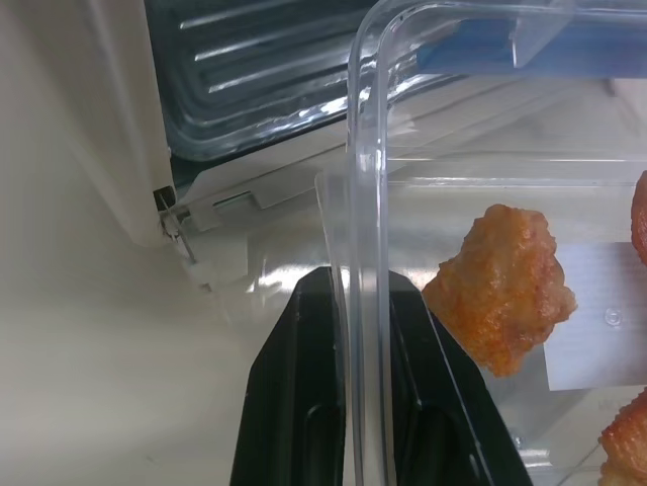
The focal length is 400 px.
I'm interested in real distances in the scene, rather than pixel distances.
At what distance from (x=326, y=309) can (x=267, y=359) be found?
1.4cm

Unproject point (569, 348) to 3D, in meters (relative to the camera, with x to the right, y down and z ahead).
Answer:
(0.075, 0.032, 0.119)

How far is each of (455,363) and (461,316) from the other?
0.122ft

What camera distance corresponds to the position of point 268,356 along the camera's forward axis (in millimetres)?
67

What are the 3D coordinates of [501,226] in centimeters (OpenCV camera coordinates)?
(4.6, -0.5, 10.3)

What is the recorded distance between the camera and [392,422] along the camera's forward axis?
69mm

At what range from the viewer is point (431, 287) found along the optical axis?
0.11 metres

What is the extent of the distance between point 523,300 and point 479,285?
0.01m

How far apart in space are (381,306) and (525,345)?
0.05 metres

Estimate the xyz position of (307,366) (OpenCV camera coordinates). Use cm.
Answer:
(-0.2, 1.9, 6.3)

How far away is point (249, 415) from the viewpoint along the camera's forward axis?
2.38 inches

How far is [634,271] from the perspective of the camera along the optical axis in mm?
123

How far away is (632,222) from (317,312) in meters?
0.10

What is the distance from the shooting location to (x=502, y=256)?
0.10 meters

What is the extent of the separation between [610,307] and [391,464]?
0.09m

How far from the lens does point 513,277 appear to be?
98 mm

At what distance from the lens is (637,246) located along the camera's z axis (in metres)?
0.11

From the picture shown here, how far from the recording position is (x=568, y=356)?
0.390ft
